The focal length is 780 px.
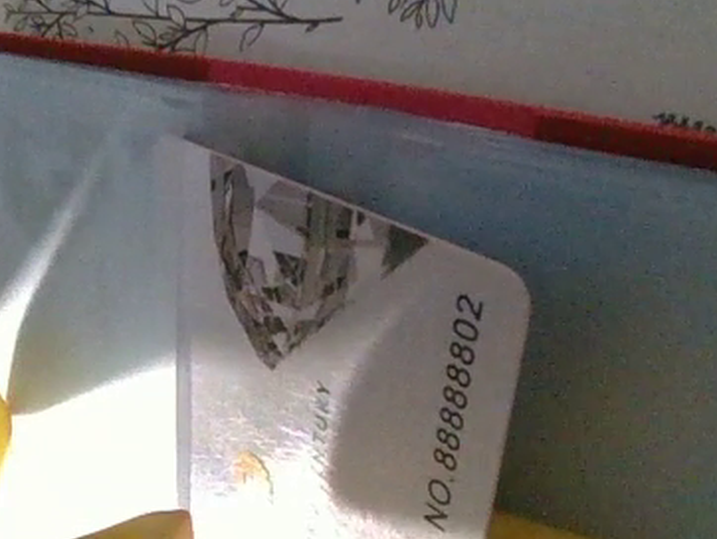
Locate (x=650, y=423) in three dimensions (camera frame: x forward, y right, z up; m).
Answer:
(0.079, 0.029, -0.015)

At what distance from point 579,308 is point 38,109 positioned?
0.076 metres

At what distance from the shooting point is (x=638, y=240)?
0.245 ft

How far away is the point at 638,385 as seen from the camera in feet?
0.257

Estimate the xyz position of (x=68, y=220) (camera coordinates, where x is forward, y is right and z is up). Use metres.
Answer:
(0.109, -0.042, 0.007)

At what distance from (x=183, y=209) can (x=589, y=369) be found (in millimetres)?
50

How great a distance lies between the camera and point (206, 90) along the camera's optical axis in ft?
0.314

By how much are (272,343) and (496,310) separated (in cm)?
2.9

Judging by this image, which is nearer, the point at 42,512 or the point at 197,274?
the point at 197,274

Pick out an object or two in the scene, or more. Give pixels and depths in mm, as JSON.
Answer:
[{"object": "whitish credit card", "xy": [341, 375], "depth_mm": 86}, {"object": "card holder", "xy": [658, 312], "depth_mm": 76}]

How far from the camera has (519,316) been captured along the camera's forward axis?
0.073m

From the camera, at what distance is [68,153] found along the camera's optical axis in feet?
0.342

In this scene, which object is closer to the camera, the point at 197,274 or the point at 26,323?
the point at 197,274

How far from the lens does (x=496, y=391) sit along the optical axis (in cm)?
7.6

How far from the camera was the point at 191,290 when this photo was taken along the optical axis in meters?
0.097

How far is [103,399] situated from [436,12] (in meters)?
0.074

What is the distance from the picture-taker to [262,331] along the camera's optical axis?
0.092 m

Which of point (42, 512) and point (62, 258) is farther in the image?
point (42, 512)
